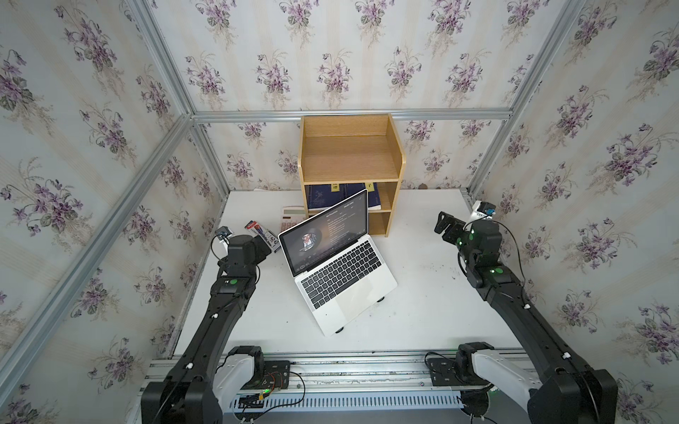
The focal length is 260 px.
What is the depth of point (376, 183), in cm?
98.1
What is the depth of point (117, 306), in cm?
66.7
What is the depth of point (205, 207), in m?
1.104
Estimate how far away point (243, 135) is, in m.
1.058
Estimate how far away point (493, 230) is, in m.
0.588
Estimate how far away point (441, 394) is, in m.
0.719
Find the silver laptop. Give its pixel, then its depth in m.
(331, 255), 0.864 m
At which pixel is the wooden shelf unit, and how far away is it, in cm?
(367, 150), 91.5 cm
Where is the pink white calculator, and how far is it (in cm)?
(290, 215), 109.8 cm
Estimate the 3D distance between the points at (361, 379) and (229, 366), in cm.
37.2
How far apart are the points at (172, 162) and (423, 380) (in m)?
1.062
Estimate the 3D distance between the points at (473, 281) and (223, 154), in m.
1.052
